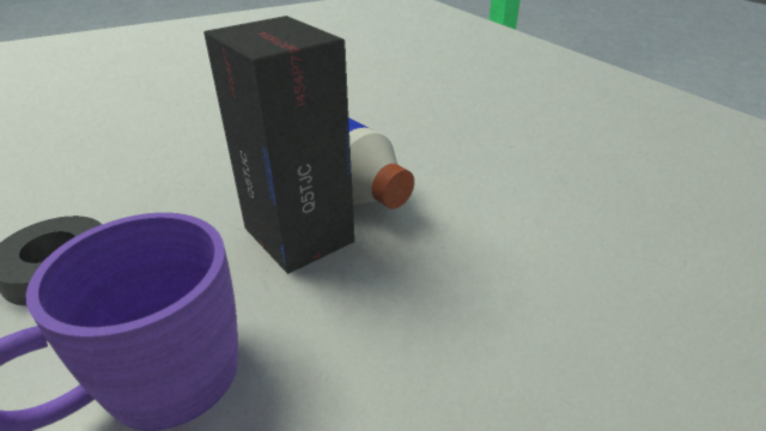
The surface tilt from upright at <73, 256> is 1 deg.
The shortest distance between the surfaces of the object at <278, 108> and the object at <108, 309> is 1.9 inches.
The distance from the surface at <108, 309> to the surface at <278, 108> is 5.3 inches.
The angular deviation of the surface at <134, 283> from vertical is 5 deg.
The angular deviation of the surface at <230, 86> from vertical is 0 deg.
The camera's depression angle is 36 deg.
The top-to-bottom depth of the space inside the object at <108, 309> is 2.9 inches.
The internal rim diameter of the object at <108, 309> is 2.8 inches.
